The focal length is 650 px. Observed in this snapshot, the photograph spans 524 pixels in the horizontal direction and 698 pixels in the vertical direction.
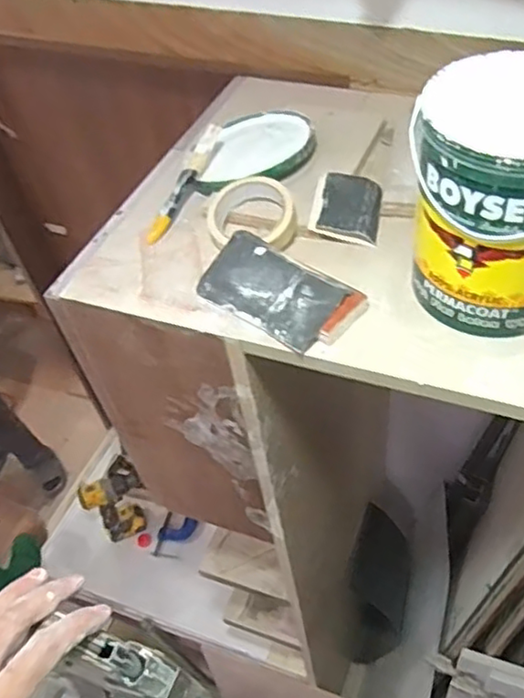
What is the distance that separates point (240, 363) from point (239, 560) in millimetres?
672

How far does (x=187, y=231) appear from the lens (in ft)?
2.552

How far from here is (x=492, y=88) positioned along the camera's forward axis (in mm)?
531

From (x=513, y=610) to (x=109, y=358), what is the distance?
0.859 meters

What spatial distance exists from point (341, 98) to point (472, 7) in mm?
196

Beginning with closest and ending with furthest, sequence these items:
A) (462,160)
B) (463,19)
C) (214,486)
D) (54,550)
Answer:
(462,160), (463,19), (214,486), (54,550)

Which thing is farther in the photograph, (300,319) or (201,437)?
(201,437)

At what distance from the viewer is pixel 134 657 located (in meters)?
0.411

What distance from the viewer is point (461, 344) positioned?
61.5cm

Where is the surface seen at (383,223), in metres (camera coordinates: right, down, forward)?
(0.143, -0.144, 0.747)

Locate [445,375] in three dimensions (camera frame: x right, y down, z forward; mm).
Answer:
(175, 26, 598)

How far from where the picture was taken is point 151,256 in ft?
2.476

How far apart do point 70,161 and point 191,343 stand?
3.260 feet

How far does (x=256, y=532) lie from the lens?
992 millimetres

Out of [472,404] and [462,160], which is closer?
[462,160]

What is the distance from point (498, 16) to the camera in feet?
2.696

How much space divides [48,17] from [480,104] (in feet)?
3.062

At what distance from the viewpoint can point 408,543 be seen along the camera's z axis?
1.988m

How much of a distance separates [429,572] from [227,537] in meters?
0.794

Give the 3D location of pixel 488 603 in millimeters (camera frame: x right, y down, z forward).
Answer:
(417, 469, 1127)

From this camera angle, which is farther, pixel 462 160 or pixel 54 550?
pixel 54 550

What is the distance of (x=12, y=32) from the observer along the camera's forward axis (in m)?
1.209

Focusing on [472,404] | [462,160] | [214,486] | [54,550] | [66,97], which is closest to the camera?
[462,160]
